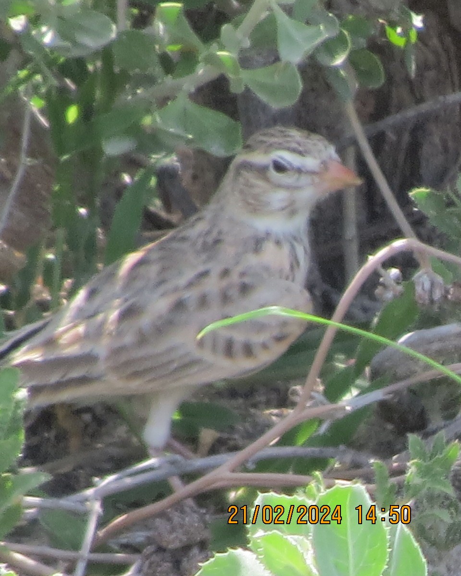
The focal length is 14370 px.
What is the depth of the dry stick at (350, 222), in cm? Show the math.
Opposite edges: (351, 145), (350, 281)
Physical size ~ 3.4 cm
Apparent size = sqrt((351 - 350)**2 + (281 - 145)**2) = 136 px
Depth = focal length * physical size / apparent size = 14370 * 3.4 / 136 = 359.2 cm
